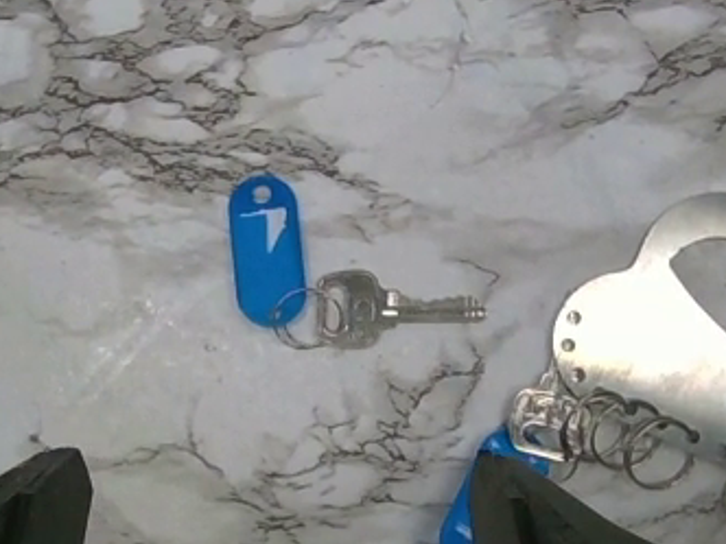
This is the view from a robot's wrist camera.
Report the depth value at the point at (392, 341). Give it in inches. 10.6 inches or so.
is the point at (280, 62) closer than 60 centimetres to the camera yes
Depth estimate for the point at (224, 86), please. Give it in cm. 28.4 centimetres or so.
